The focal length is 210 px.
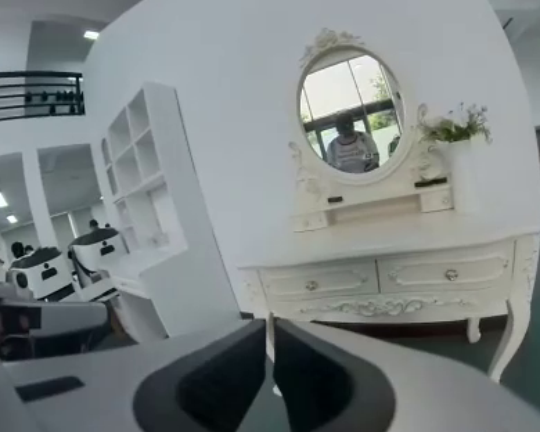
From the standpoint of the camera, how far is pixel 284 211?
110.7 cm

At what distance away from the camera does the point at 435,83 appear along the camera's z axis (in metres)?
0.616

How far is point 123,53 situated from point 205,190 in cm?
180.1

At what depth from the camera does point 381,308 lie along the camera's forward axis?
0.564 meters

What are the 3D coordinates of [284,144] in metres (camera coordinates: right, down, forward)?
(0.073, -0.357, 1.005)

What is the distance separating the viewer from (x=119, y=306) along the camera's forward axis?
1.390 meters

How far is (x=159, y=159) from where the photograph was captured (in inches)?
46.54

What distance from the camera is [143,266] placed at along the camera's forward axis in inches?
43.51

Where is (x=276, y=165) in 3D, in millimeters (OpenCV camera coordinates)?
(33, -263, 1058)

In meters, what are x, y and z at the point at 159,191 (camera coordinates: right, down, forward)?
(-0.937, -0.206, 1.638)

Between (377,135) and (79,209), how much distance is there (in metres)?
7.600

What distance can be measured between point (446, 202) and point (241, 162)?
100.6 centimetres

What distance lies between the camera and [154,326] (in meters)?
1.476

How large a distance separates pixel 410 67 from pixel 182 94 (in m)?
1.367

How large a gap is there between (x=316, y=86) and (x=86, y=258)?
8.051 ft

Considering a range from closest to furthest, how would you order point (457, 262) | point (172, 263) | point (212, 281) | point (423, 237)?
point (457, 262) < point (423, 237) < point (172, 263) < point (212, 281)

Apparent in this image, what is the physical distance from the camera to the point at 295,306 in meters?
0.676

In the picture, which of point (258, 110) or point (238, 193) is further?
point (238, 193)

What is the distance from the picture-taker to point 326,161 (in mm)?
927

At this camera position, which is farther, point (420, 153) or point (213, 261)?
point (213, 261)

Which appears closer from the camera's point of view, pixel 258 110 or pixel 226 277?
pixel 258 110

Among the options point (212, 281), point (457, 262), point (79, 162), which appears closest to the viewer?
point (457, 262)
